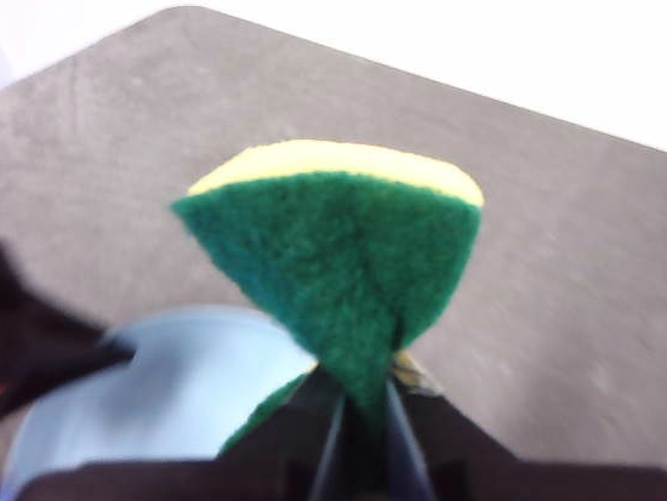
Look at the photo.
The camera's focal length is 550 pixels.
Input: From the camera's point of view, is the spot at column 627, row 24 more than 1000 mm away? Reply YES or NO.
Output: NO
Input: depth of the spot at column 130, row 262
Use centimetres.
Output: 51.7 cm
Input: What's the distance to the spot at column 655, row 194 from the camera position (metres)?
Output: 0.564 m
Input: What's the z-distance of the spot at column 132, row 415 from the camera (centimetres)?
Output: 40.0 cm
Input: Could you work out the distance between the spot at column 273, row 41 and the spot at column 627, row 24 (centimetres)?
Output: 47.5 cm
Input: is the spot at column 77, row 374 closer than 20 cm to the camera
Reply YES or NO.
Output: NO
